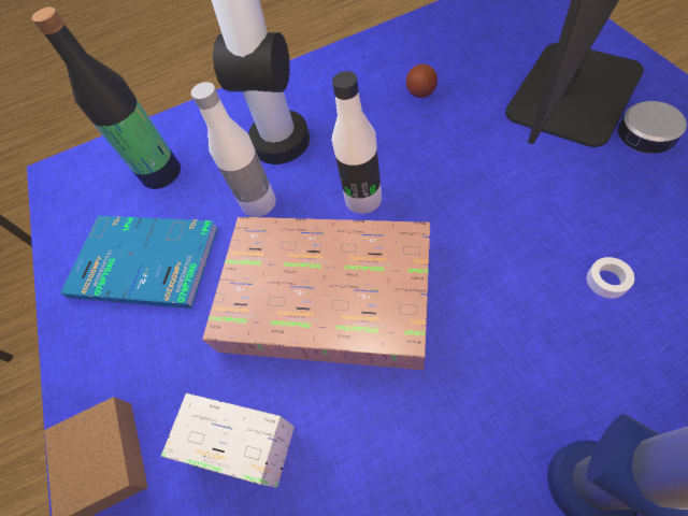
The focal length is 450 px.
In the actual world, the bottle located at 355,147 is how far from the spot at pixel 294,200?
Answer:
Close to 7.5 inches.
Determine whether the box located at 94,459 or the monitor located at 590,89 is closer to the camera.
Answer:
The box is nearer the lens.
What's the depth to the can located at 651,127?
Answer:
About 26.5 inches.
